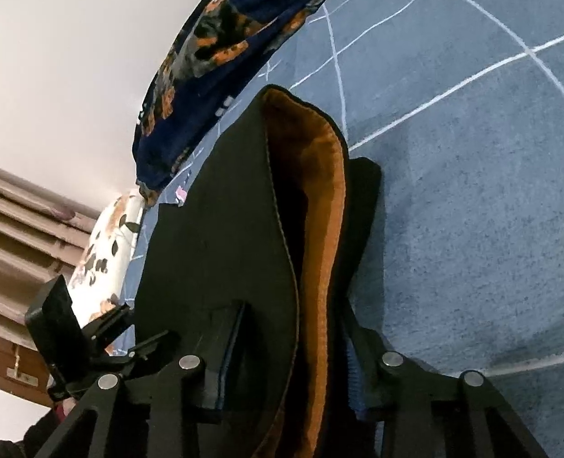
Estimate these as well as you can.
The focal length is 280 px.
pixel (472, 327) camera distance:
0.073 metres
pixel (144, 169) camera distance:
0.636 metres
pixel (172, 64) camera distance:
0.469 metres
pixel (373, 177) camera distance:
0.132 metres
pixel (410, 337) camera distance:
0.090 metres
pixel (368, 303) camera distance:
0.112 metres
